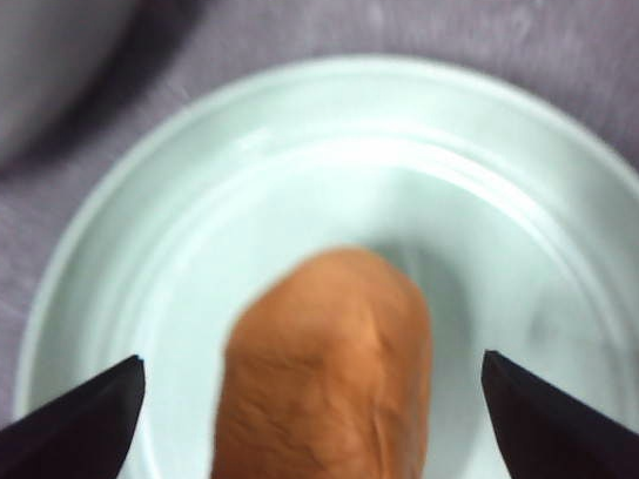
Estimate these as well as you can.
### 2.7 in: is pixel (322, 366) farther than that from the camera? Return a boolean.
true

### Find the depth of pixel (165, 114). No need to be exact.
21 cm.

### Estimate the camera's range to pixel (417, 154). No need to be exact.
17 cm, roughly.

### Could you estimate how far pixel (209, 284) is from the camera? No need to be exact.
18 cm from the camera.

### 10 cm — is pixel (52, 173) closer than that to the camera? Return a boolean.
false

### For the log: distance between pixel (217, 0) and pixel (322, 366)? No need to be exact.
The distance is about 16 cm.

